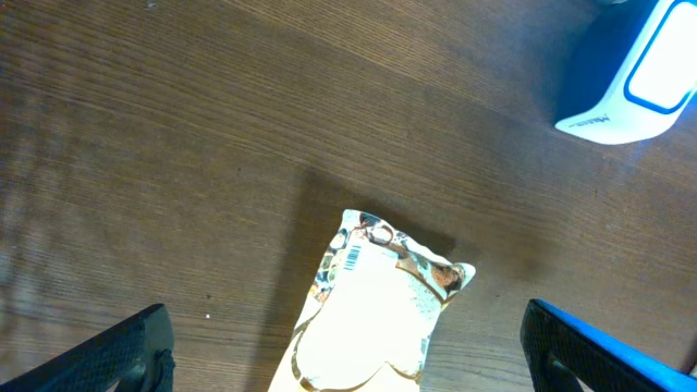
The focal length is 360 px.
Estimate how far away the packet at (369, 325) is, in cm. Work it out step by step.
Real size ≈ 11.5 cm
Opposite edges: (307, 296), (425, 352)
Size in the image = √((425 − 307)² + (352 − 296)²) = 131 px
Distance = focal length × real size / size in the image = 360 × 11.5 / 131 = 31.6 cm
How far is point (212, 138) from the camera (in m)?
0.28
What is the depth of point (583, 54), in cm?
36.0
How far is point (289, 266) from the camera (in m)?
0.30
